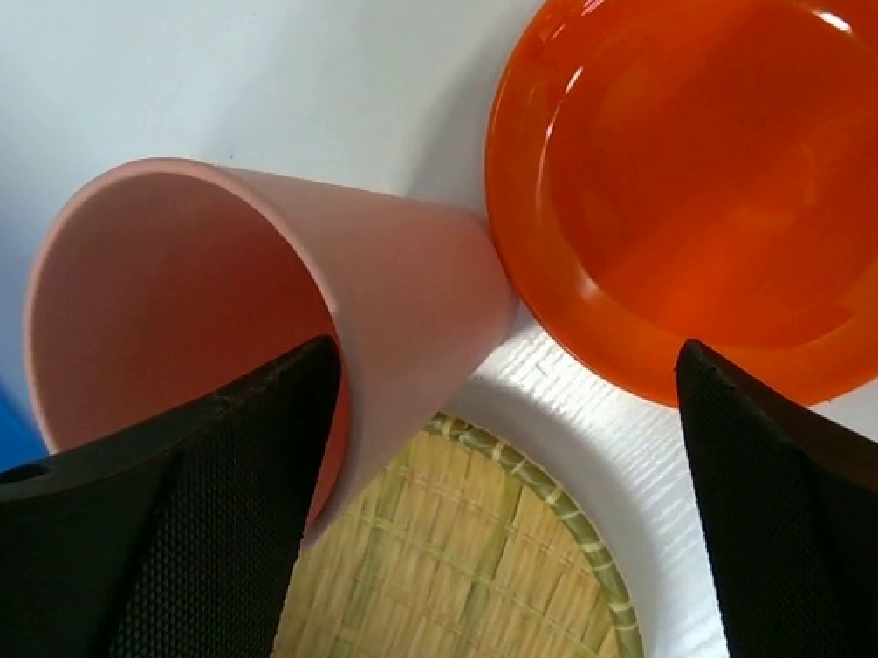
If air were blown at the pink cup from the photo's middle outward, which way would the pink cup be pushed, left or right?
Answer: Left.
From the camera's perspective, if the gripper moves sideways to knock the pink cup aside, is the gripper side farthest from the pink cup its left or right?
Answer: Right.
